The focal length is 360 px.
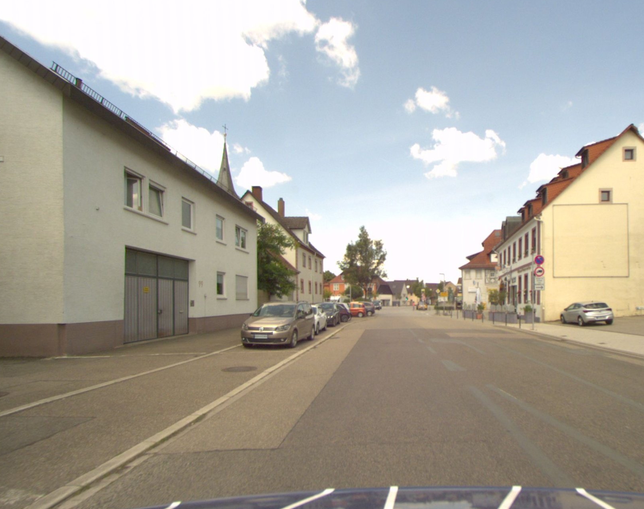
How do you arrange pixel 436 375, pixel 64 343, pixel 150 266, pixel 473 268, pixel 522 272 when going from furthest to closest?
pixel 473 268, pixel 522 272, pixel 150 266, pixel 64 343, pixel 436 375

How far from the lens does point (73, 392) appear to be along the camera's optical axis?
7403 millimetres

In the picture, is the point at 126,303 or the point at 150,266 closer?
the point at 126,303

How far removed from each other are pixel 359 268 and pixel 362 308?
24.4ft

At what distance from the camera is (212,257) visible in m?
19.5

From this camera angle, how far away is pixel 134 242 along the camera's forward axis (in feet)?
46.2

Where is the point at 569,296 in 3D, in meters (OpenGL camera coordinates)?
(17.56, -2.84, -22.63)

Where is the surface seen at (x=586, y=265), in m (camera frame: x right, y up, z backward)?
(18.68, -0.58, -22.59)

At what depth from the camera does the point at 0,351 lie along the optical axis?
37.2 feet

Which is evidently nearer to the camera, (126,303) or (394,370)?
(394,370)

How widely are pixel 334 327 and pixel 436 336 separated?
753 centimetres

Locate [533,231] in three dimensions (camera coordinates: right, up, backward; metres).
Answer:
(16.42, 1.94, -25.86)

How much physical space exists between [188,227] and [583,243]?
24545 mm

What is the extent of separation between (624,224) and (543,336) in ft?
41.3

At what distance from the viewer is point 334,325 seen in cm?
2292

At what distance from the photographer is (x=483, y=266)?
58957mm

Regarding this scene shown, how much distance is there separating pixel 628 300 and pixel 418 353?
20.7 m

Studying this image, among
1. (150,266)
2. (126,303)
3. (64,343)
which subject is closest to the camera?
(64,343)

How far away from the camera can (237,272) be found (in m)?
22.3

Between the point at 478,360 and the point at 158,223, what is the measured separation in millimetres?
12621

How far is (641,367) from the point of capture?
8489mm

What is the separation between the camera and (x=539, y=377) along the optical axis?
710 cm

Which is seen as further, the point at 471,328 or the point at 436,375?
the point at 471,328
